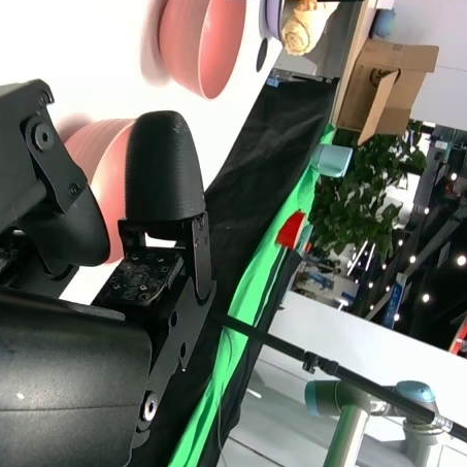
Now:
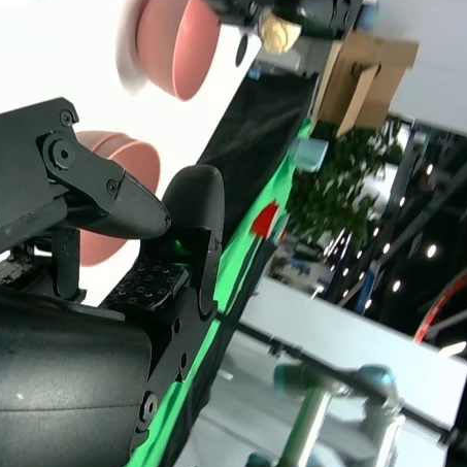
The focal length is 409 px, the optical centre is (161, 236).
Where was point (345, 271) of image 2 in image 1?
[370, 284]
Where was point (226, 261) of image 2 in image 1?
[251, 273]
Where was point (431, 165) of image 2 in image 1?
[455, 173]
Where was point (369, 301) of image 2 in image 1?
[397, 315]
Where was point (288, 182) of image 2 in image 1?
[311, 192]
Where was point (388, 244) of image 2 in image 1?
[413, 256]
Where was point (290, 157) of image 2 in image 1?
[313, 164]
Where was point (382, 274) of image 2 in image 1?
[410, 286]
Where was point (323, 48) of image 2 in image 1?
[339, 57]
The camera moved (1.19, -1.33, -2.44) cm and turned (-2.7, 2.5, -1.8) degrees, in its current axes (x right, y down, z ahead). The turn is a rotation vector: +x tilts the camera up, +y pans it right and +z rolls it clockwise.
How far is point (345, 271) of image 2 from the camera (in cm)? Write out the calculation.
Match in image 1: (370, 284)
Lens distortion: small
Without the rotation = (370, 284) rotated by (2.7, -2.5, 1.8) degrees = (346, 270)
Shift in x = 346 − 345 = 1 px, too small to triangulate
Depth ≈ 528.2 cm
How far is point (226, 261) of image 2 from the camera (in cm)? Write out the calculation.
Match in image 1: (251, 273)
Lens distortion: small
Without the rotation = (251, 273) rotated by (2.7, -2.5, 1.8) degrees = (231, 256)
Shift in x = 231 − 226 = 5 px, too small to triangulate
Depth ≈ 96.9 cm
